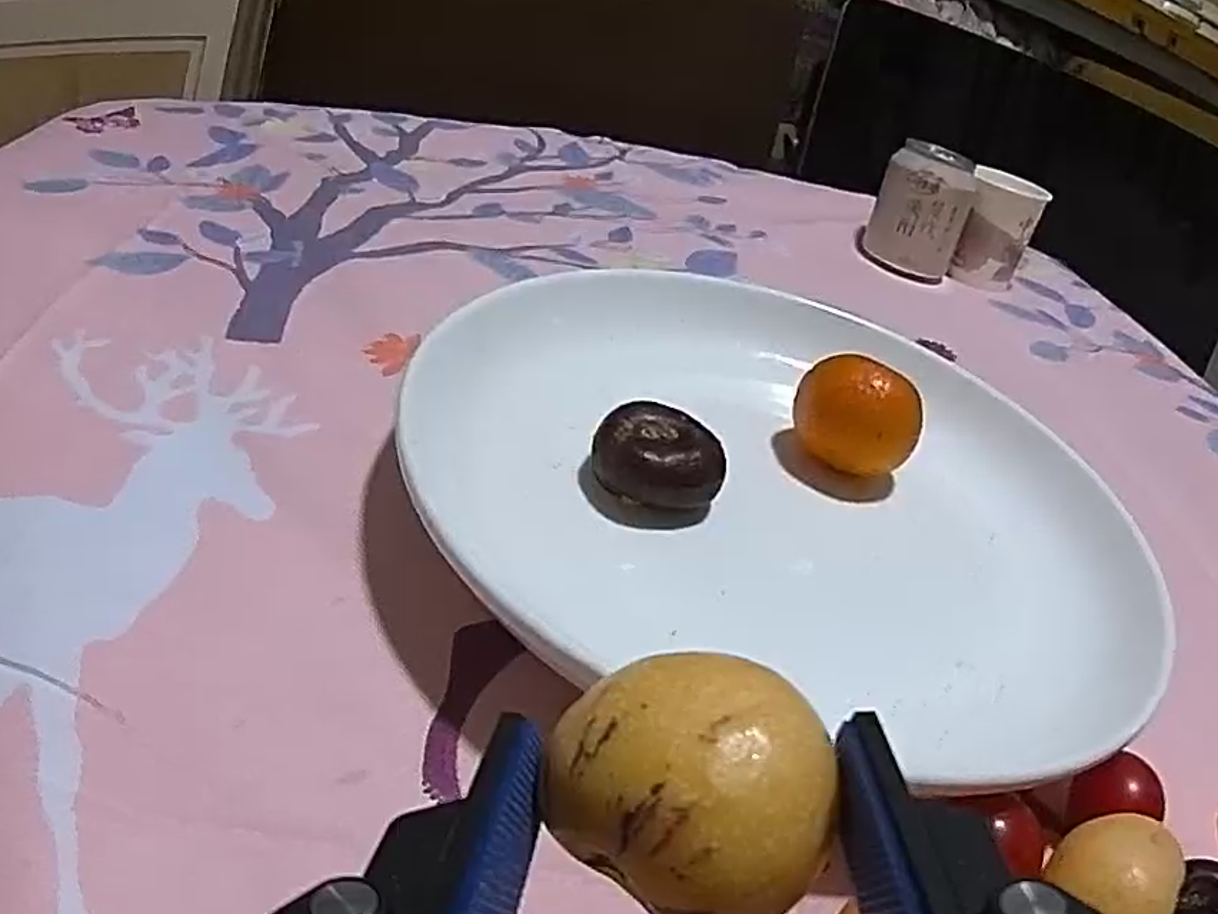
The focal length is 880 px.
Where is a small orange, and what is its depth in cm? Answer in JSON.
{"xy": [857, 414], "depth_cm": 29.6}
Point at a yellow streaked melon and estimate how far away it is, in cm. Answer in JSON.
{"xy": [692, 793], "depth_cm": 10.2}
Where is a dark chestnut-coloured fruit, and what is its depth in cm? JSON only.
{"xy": [656, 457], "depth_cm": 26.1}
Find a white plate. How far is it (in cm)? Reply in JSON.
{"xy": [982, 611], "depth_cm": 27.8}
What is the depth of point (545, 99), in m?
1.245
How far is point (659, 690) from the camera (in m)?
0.113
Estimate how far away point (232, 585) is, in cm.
20.9
